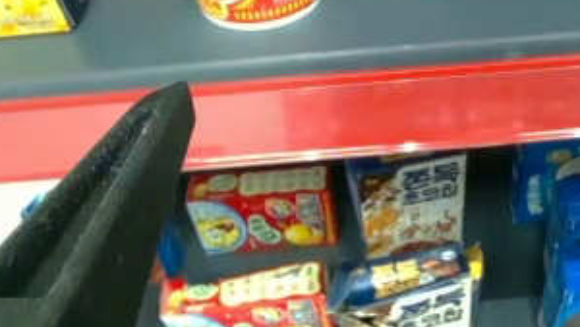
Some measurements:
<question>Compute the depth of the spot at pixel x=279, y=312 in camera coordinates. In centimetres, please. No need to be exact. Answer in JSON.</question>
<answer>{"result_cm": 60}</answer>
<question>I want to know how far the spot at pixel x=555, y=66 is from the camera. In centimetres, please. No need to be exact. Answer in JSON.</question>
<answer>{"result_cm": 27}</answer>
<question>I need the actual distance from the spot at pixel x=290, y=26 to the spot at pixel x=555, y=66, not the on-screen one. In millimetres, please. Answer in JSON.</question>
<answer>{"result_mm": 127}</answer>
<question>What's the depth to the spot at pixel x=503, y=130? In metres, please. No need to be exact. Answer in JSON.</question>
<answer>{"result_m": 0.29}</answer>
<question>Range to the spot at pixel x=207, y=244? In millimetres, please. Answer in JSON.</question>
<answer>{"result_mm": 720}</answer>
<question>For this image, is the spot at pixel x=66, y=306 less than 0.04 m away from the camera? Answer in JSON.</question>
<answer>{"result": false}</answer>
